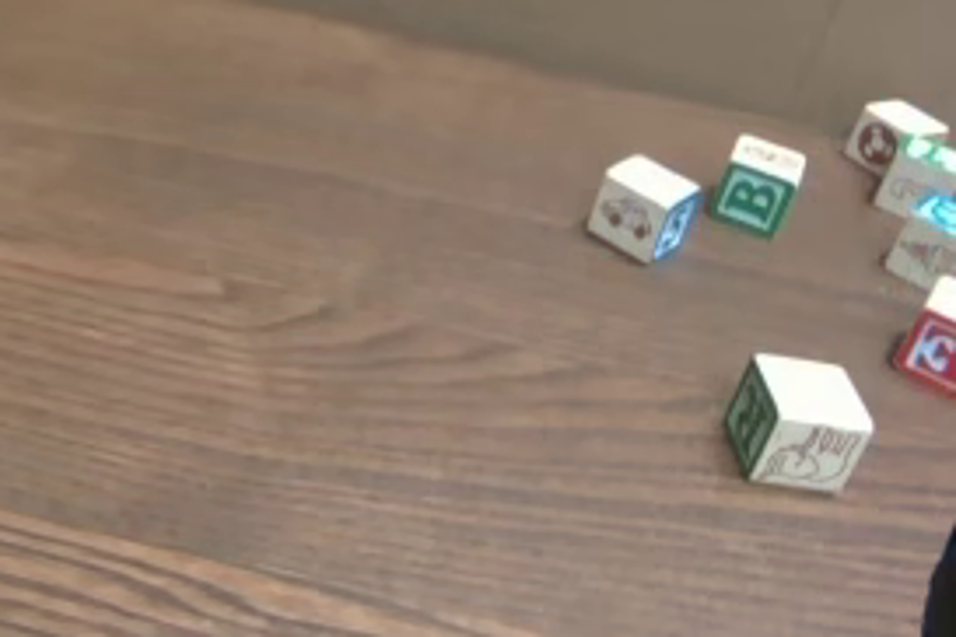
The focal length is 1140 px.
The width of the letter cube at [649, 197] is 0.038 m.
As far as I can tell, the letter cube at [649, 197] is 0.447 m from the camera.
